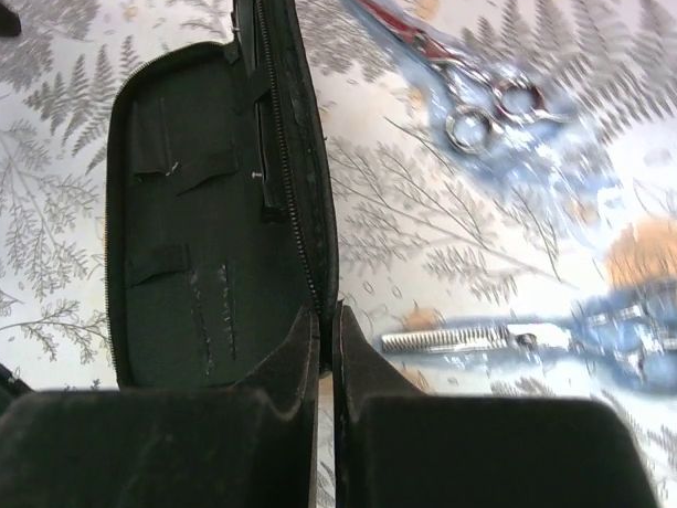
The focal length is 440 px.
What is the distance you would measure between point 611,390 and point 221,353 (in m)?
0.194

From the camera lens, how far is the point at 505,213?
9.11 inches

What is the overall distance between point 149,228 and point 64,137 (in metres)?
0.102

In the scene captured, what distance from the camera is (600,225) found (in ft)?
0.728

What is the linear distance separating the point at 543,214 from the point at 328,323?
156mm

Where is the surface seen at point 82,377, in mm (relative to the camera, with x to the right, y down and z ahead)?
(-153, 73, 254)

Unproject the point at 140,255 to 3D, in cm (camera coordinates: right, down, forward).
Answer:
(-11.7, 0.1, 25.5)

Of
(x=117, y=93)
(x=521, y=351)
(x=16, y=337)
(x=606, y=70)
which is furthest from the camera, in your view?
(x=117, y=93)

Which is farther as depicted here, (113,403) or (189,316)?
(189,316)

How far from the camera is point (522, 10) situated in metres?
0.252

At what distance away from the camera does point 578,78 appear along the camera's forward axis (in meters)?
0.239

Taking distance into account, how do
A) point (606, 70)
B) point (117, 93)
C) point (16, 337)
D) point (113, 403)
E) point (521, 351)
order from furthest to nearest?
point (117, 93)
point (16, 337)
point (606, 70)
point (521, 351)
point (113, 403)

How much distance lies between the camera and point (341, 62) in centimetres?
26.5

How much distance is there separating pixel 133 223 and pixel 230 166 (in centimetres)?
7.2

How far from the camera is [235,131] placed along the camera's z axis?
25.5cm

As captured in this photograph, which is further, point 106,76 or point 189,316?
point 106,76

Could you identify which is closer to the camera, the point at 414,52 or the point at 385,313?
the point at 385,313

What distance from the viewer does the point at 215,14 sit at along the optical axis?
0.289m

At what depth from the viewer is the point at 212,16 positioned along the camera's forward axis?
0.289 metres

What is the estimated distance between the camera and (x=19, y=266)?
0.906 ft

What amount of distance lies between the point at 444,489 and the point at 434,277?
206 millimetres

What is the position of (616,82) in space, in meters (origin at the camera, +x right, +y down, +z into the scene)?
(0.150, -0.093, 0.235)
